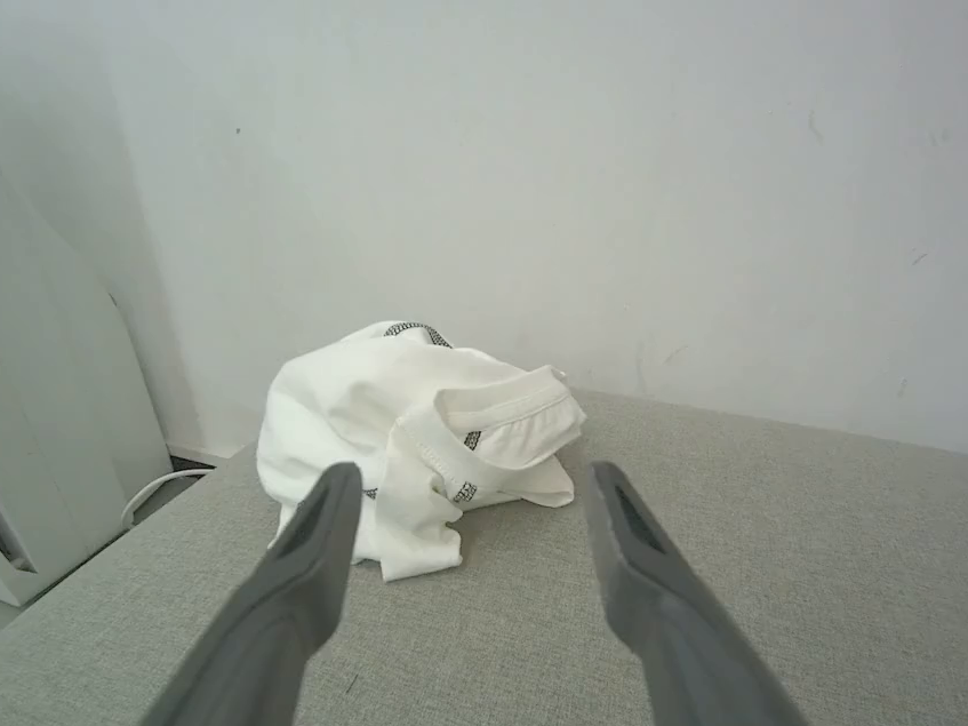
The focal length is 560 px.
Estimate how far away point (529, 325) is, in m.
0.689
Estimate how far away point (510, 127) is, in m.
0.592
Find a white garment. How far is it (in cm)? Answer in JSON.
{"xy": [453, 424], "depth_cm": 29.0}
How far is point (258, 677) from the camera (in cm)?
6.6
